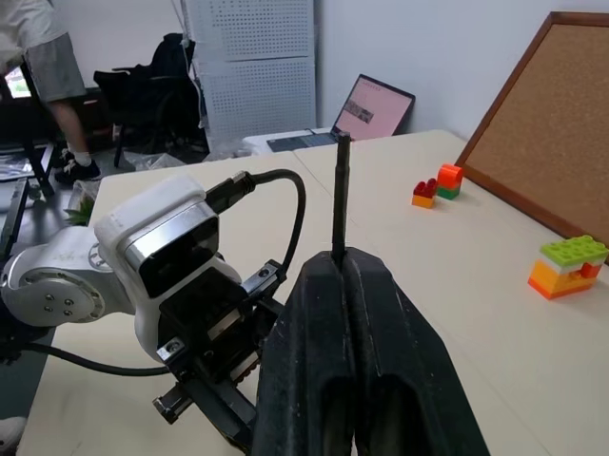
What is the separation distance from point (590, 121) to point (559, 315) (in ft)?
0.992

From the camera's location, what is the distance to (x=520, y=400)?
0.316 meters

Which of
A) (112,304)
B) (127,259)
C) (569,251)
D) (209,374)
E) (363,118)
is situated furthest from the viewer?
(363,118)

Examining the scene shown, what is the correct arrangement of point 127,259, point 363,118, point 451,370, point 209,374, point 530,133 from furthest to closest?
point 363,118 > point 530,133 > point 209,374 > point 127,259 > point 451,370

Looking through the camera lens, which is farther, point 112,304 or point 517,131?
point 517,131

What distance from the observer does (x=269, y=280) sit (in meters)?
0.213

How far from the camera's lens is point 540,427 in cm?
29.8

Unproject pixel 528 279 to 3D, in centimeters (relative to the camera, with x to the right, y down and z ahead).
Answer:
(26.8, 6.1, 43.9)

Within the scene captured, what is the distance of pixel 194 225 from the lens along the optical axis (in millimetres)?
161

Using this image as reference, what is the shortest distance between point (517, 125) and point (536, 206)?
0.148 meters

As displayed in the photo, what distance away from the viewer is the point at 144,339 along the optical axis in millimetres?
210

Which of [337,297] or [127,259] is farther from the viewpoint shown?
[127,259]

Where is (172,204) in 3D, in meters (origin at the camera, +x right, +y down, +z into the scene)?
(-0.055, -0.010, 0.163)

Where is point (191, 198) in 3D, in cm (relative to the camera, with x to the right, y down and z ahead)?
(-4.8, -1.3, 16.8)

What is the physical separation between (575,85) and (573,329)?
377 millimetres

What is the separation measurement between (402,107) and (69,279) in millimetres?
997

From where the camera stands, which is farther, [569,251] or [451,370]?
[569,251]

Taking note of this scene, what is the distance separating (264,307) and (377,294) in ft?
0.480

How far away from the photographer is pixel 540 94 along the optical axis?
59.6 centimetres

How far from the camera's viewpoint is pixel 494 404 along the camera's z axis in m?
0.314

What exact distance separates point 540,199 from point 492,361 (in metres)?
0.321

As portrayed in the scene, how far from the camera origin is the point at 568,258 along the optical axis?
1.298 ft

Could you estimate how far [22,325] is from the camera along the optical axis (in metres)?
0.266
